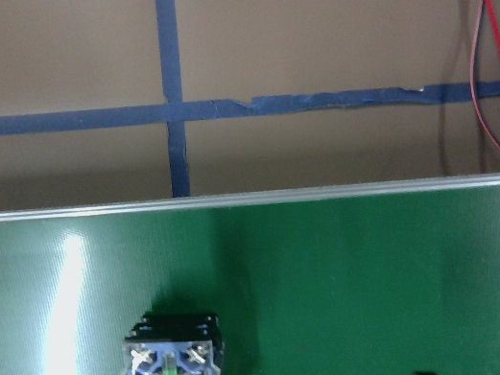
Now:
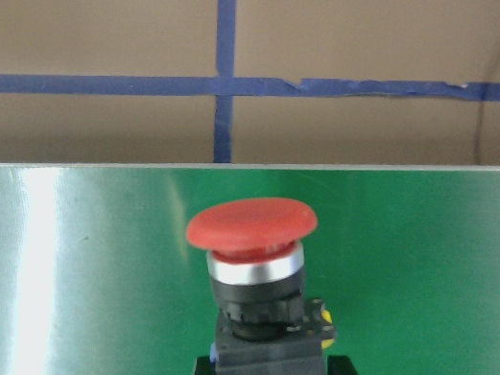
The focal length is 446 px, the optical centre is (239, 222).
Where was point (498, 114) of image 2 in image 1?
[460, 116]
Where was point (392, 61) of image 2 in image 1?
[343, 71]
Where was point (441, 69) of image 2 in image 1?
[396, 75]
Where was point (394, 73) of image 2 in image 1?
[348, 83]
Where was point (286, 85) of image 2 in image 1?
[237, 106]
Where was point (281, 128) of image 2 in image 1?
[236, 149]
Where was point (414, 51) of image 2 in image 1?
[365, 59]
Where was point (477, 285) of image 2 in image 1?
[440, 304]
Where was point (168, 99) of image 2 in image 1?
[118, 130]
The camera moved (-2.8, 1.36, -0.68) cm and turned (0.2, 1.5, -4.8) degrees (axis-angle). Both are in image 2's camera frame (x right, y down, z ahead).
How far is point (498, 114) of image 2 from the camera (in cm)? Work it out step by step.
In image 1: (460, 116)
Lens distortion: small
With the camera's turn undone = (460, 116) rotated by (-0.2, -1.5, 4.8) degrees = (453, 137)
Shift in x = 453 − 498 = -45 px
Pixels from centre = 453 − 239 = 214 px
Depth = (focal length × move right − pixels from centre × move ahead) / shift = (446 × (-2.8) − 214 × (-0.68)) / (-45) = (-1248.8 − (-145.52)) / (-45) = -1103.28 / (-45) = 24.5 cm
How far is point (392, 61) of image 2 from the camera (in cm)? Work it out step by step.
In image 1: (343, 71)
Lens distortion: small
With the camera's turn undone = (343, 71) rotated by (-0.2, -1.5, 4.8) degrees = (343, 82)
Shift in x = 343 − 392 = -49 px
Pixels from centre = 343 − 239 = 104 px
Depth = (focal length × move right − pixels from centre × move ahead) / shift = (446 × (-2.8) − 104 × (-0.68)) / (-49) = (-1248.8 − (-70.72)) / (-49) = -1178.08 / (-49) = 24.0 cm
